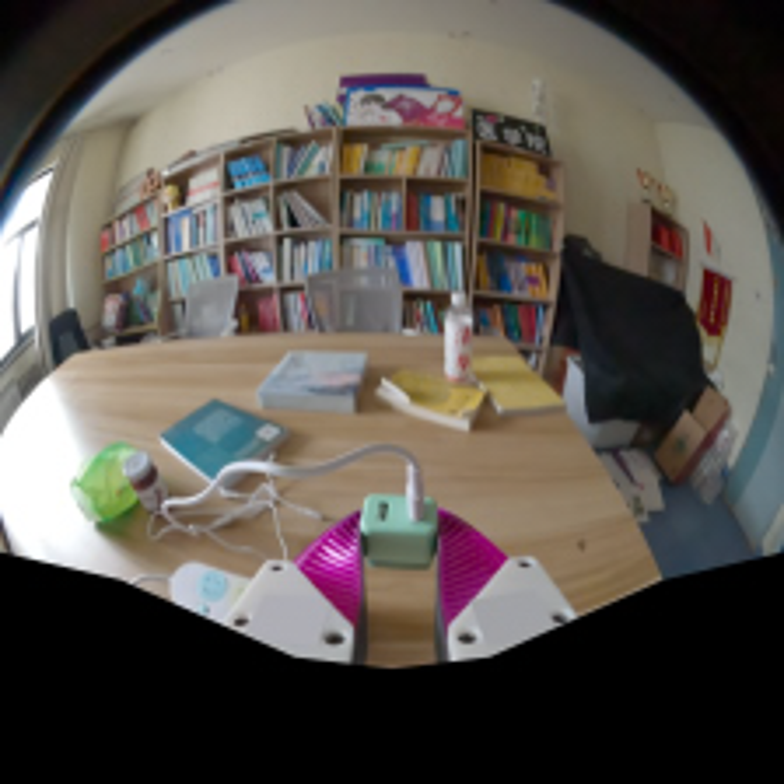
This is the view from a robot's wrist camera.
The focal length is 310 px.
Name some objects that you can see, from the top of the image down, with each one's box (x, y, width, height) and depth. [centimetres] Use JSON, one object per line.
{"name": "wooden bookshelf", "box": [336, 126, 136, 206], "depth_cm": 165.3}
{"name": "wooden bookshelf", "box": [469, 140, 95, 234], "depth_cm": 155.6}
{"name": "gray mesh chair", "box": [304, 266, 98, 66], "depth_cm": 148.8}
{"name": "gray mesh chair", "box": [182, 276, 56, 64], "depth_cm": 180.9}
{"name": "white bottle", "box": [444, 290, 28, 92], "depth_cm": 63.6}
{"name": "yellow book", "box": [472, 354, 92, 62], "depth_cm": 68.9}
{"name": "cardboard box", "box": [564, 357, 76, 91], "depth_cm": 155.2}
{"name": "yellow book", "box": [374, 371, 112, 59], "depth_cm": 64.3}
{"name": "teal book", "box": [161, 399, 126, 81], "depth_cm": 50.5}
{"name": "small brown bottle", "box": [122, 452, 46, 59], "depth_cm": 31.1}
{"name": "white power strip", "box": [168, 564, 80, 56], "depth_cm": 23.5}

